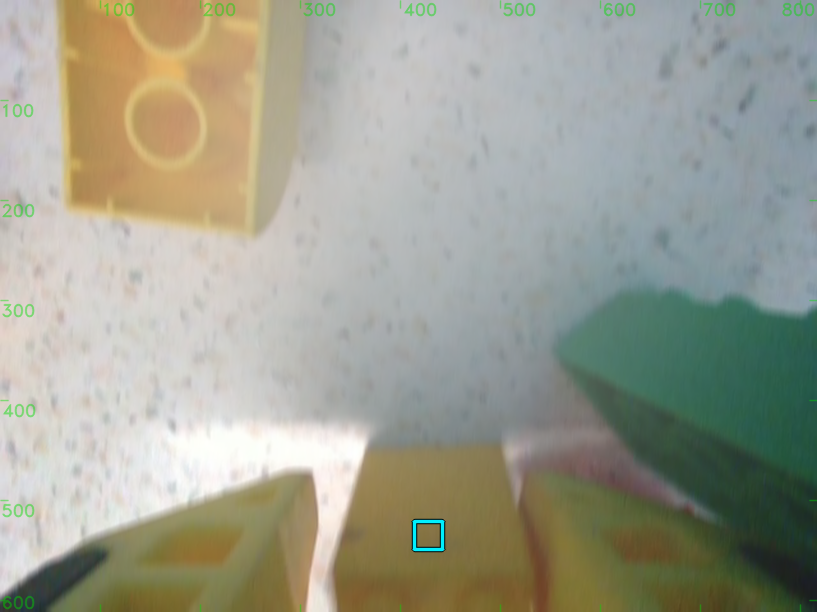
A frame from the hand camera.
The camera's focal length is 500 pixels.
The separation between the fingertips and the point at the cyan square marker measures 1.4 cm.
